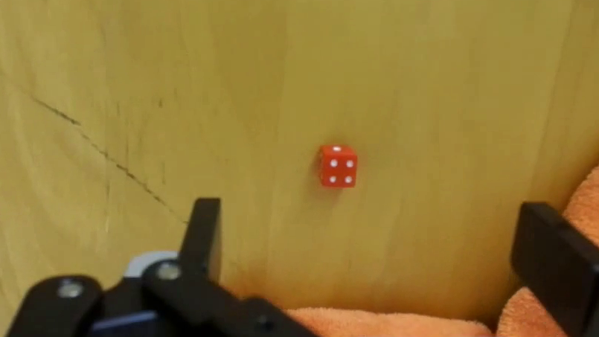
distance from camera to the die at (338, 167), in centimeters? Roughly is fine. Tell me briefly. The range from the camera to the die at (338, 167) is 25 centimeters.
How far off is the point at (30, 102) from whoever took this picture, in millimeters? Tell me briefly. In camera coordinates, the point at (30, 102) has a depth of 238 millimeters.
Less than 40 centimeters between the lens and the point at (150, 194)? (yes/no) yes
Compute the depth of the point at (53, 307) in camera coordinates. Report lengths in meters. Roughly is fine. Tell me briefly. From the lens, the point at (53, 307) is about 0.10 meters away.
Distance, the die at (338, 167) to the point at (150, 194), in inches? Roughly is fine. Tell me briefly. As the crow flies, the die at (338, 167) to the point at (150, 194) is 4 inches.
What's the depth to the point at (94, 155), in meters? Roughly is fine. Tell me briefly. The z-distance from the camera to the point at (94, 155) is 0.25 meters.
